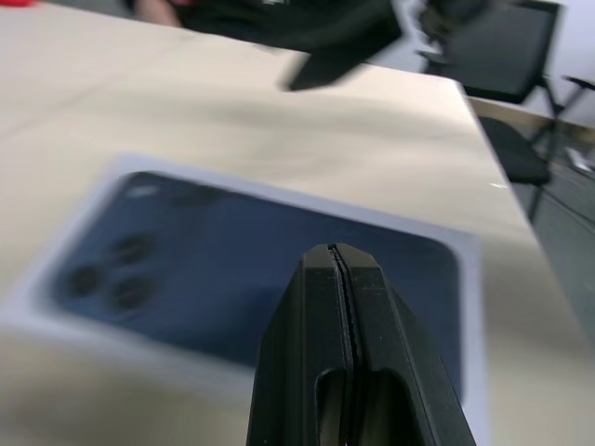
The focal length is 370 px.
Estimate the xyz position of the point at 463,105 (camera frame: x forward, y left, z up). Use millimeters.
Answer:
(464, -212, 153)

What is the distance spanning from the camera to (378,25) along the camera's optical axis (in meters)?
0.16

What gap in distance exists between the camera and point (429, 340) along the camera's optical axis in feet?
0.21

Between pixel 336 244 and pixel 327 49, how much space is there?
0.12 meters

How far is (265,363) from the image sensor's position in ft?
0.22

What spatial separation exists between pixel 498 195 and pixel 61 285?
0.978 ft

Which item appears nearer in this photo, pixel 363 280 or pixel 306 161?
pixel 363 280

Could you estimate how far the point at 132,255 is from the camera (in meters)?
0.14

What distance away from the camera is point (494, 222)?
0.851 feet

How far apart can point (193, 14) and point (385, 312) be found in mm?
967

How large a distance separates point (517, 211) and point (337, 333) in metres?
0.27

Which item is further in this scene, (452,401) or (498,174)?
(498,174)

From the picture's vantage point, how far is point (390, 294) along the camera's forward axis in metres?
0.07

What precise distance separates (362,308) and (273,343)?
0.058 ft

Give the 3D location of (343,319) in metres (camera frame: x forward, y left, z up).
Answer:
(0.065, -0.008, -0.017)

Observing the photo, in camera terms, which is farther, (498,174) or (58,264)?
(498,174)

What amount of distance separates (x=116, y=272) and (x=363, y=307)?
0.352 feet

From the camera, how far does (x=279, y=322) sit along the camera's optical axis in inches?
2.81

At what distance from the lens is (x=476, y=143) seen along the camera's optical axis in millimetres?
370

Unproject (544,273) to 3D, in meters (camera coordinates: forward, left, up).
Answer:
(0.222, -0.152, -0.030)

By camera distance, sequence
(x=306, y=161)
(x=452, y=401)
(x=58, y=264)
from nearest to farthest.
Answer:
(x=452, y=401)
(x=58, y=264)
(x=306, y=161)

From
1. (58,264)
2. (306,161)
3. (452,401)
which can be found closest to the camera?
(452,401)

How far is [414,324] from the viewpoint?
2.56 inches
